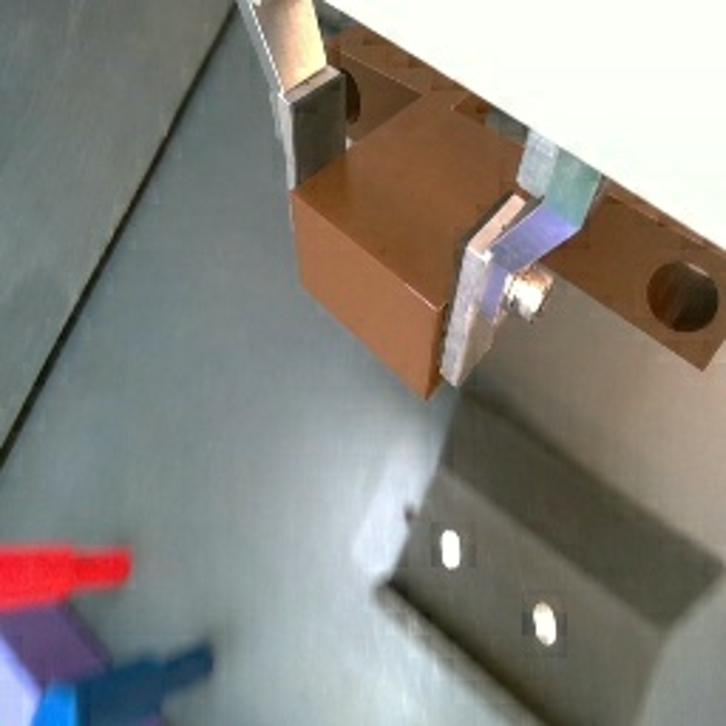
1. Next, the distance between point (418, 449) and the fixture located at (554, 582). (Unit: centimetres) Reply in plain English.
Taking depth into account, point (418, 449) and the fixture located at (554, 582) are 8.6 centimetres apart.
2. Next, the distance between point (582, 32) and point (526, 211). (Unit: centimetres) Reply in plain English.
Taking depth into account, point (582, 32) and point (526, 211) are 4.6 centimetres apart.
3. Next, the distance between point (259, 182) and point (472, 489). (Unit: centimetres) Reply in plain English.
Taking depth into account, point (259, 182) and point (472, 489) are 21.6 centimetres apart.
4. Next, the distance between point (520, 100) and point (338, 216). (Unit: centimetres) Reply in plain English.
Taking depth into account, point (520, 100) and point (338, 216) are 8.4 centimetres apart.
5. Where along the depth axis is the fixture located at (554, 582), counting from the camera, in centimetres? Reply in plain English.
The fixture located at (554, 582) has a depth from the camera of 22.0 centimetres.
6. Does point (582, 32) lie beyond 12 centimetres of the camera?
No
